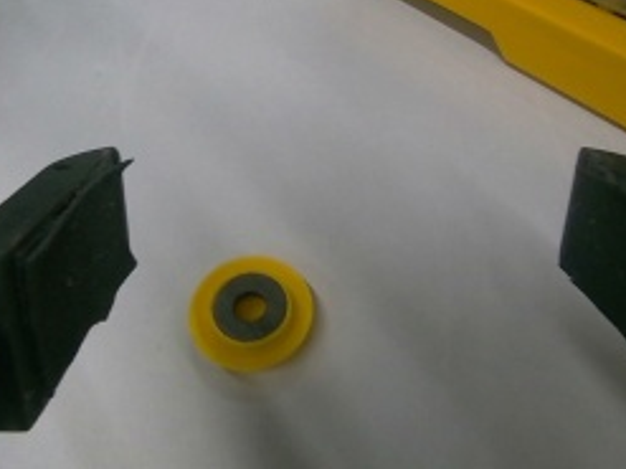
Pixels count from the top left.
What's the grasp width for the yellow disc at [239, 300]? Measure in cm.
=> That'd be about 2.9 cm.
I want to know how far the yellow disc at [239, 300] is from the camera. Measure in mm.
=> Close to 134 mm.
